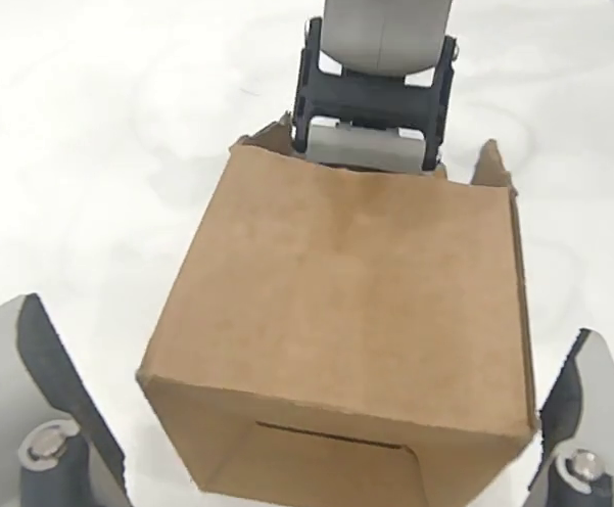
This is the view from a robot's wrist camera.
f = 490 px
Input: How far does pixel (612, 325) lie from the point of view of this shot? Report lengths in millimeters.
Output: That's 206 mm.
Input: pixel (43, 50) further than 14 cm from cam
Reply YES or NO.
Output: YES
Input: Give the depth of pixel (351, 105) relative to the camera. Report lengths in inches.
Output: 6.4 in, roughly.
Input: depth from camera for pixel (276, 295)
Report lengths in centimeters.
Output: That's 10.3 cm.
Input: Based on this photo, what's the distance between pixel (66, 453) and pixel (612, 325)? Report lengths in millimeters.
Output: About 217 mm.
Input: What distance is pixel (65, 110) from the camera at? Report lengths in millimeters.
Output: Approximately 305 mm.
